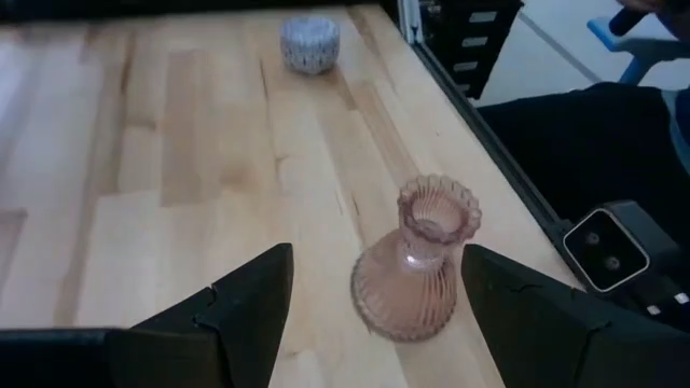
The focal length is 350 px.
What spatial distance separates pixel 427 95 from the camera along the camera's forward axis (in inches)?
15.98

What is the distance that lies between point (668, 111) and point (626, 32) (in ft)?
0.502

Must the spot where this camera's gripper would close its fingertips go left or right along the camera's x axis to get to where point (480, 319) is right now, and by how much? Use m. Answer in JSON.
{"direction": "right", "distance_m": 0.026}

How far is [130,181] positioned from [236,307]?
276 millimetres

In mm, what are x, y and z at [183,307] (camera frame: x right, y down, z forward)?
(-31, 21, 65)

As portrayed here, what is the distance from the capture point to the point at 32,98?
0.330 meters

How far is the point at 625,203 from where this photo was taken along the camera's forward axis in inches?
8.77

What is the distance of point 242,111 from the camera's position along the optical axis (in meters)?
0.357

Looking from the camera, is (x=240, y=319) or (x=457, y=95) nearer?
(x=240, y=319)

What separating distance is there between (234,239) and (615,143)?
59.4cm

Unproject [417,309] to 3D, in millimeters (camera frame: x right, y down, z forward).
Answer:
(47, 75, 233)

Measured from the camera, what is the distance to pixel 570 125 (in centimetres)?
57.9

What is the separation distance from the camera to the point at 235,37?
451mm

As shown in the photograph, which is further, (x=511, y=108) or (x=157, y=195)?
(x=511, y=108)

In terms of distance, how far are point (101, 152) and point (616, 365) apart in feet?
1.189

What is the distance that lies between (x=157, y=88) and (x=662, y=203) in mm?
656

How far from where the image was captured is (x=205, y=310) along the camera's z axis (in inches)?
2.51

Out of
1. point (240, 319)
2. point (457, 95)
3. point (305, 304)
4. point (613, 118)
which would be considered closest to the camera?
point (240, 319)

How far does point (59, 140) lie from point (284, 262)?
321 mm

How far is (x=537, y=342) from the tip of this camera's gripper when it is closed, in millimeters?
49

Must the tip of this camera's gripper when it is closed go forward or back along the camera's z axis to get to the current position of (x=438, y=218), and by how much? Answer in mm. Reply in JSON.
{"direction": "forward", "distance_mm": 73}

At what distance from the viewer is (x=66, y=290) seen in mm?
228

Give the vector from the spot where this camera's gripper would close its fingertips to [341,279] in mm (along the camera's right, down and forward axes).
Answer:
(-15, 41, 143)

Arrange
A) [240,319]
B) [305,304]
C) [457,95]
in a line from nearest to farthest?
[240,319] → [305,304] → [457,95]

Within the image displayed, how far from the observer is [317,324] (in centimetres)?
23.1

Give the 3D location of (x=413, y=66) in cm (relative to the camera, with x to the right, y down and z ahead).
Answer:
(8.4, -16.7, 44.4)
